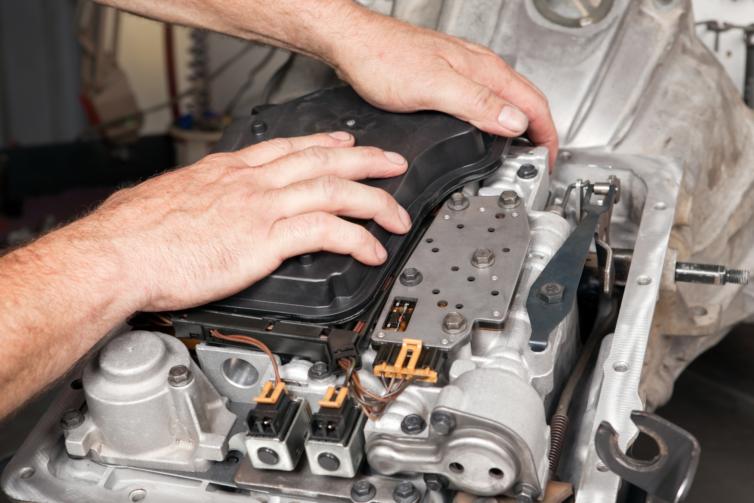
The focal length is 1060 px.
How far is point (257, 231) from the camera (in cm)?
64.6
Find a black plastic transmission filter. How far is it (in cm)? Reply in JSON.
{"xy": [412, 189], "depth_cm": 71.4}
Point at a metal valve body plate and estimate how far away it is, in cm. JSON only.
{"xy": [461, 274], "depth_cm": 64.9}
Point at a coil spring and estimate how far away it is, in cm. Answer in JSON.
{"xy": [556, 439], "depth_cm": 61.5}
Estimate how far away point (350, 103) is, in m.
0.818
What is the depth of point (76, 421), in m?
0.634
